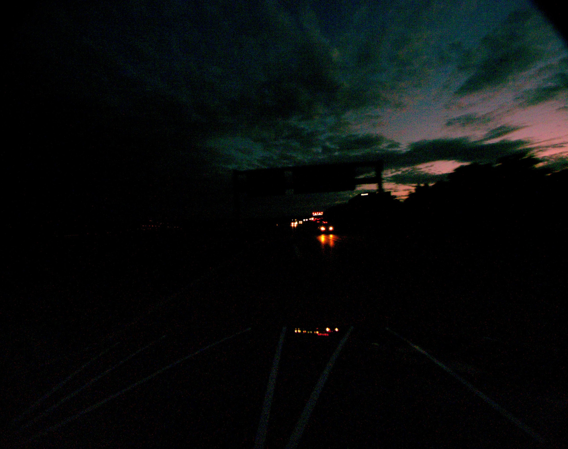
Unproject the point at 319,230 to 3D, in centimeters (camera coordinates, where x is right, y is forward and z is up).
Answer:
(571, 3332, -71)

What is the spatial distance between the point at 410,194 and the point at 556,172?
29061mm

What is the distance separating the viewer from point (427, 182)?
56.1 meters

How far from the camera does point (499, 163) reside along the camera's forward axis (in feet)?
116

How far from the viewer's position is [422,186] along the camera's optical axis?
61178mm

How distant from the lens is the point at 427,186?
55985 mm

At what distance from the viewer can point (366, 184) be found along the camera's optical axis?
28.9 meters

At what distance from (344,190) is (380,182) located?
201 inches

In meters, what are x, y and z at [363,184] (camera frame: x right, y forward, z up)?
(11.40, 28.87, 6.16)

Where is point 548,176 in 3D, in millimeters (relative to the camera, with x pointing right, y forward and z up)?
(38893, 29449, 7425)

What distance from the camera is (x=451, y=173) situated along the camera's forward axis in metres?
44.4

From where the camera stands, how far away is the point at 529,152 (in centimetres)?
3337

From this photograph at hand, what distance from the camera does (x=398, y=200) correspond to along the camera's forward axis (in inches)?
2955

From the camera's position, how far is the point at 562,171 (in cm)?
2958

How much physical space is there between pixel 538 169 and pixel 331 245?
3977cm
